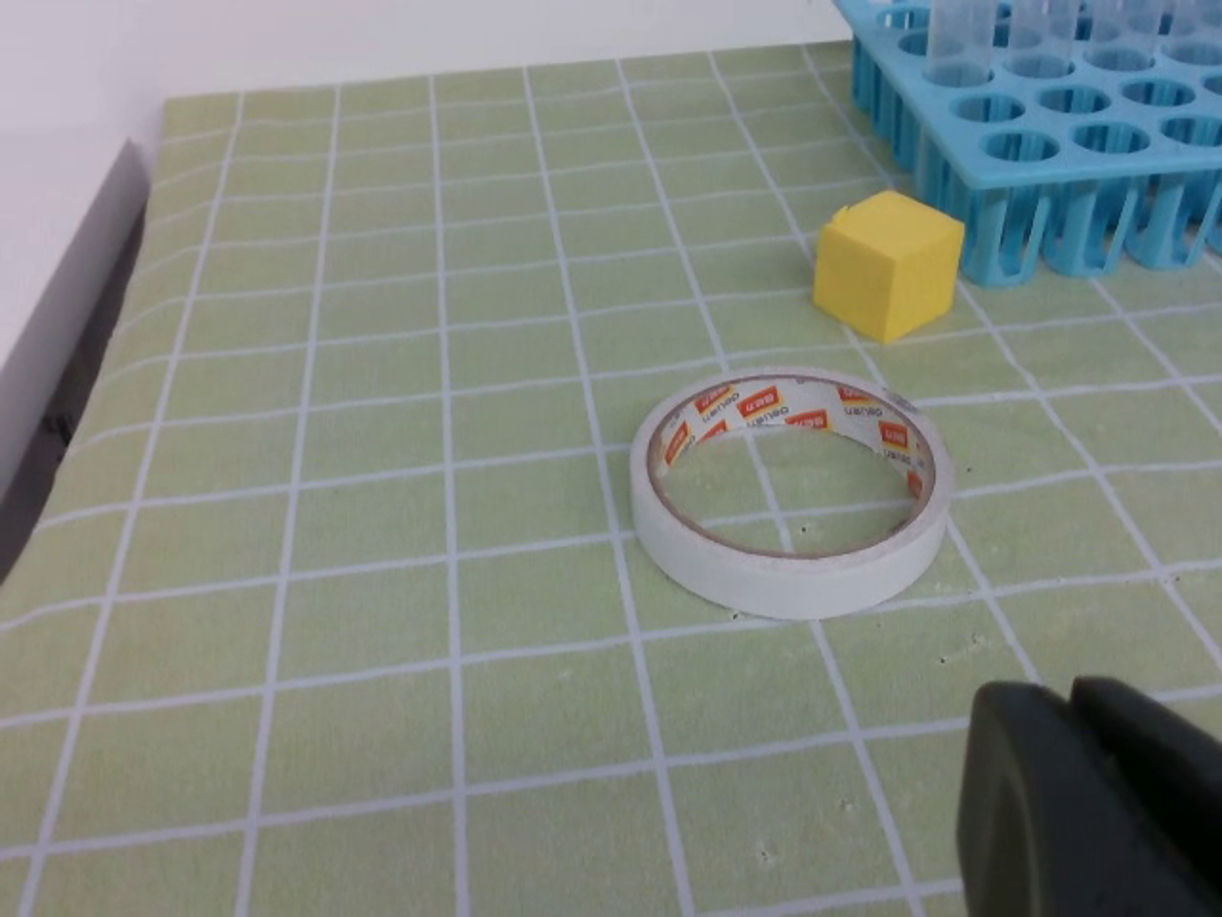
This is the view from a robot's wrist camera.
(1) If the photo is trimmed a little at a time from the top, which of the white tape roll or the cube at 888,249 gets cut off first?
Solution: the cube
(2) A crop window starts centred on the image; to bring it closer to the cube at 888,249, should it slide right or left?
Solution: right
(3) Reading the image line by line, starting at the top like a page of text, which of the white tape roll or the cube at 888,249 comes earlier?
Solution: the cube
